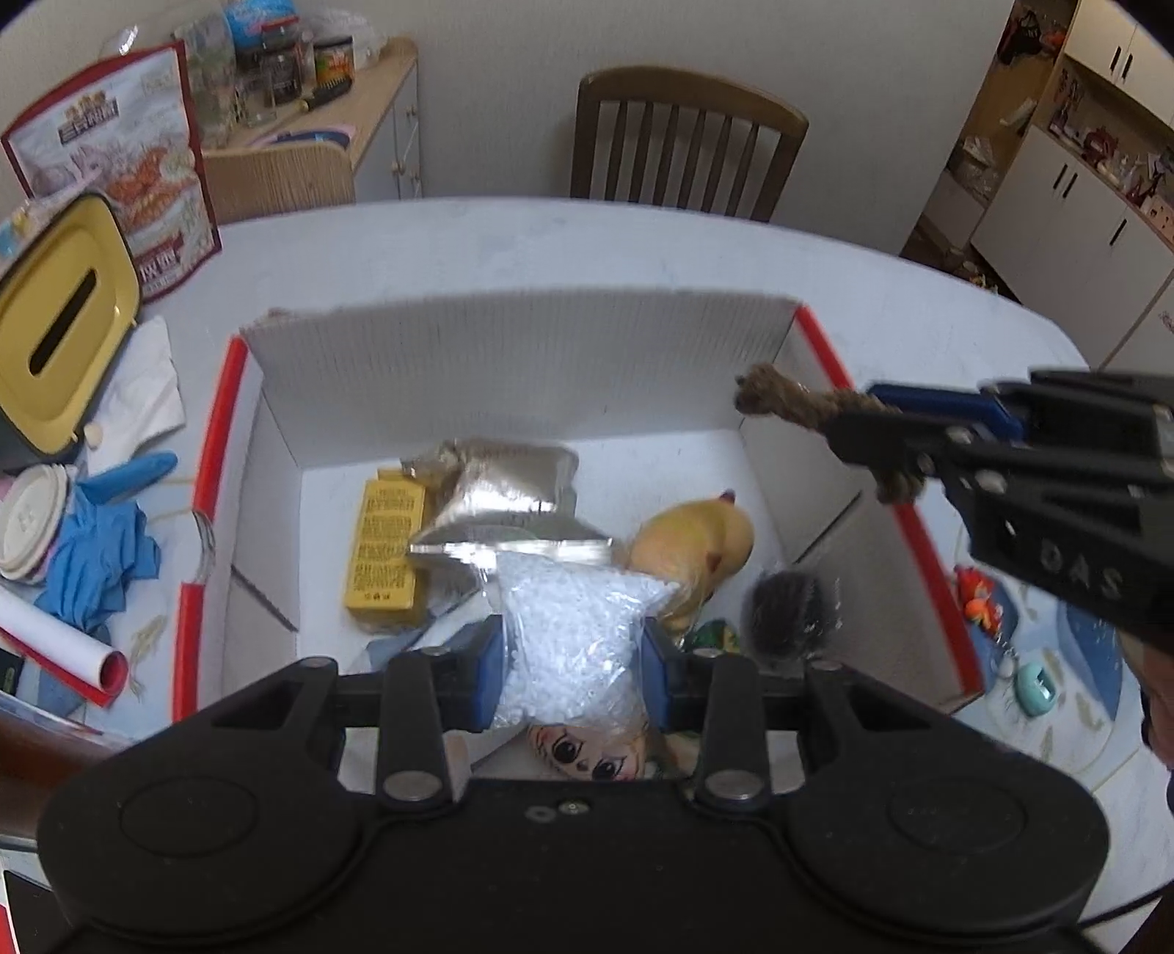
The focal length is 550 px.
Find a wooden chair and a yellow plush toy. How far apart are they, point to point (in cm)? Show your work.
Wooden chair: pixel (690, 92), depth ~ 78.5 cm
Yellow plush toy: pixel (698, 544), depth ~ 24.3 cm
Offset in the image plane ~ 78.8 cm
Depth offset = 78.5 - 24.3 = 54.2 cm
Distance = sqrt(offset in the image plane**2 + depth offset**2) = sqrt(78.8**2 + 54.2**2) = 95.6 cm
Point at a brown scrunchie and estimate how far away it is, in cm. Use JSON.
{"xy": [793, 397], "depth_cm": 16.9}
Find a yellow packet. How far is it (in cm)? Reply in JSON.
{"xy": [386, 551], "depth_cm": 23.5}
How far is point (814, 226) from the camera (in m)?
1.172
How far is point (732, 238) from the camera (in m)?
0.475
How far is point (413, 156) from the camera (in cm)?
84.5
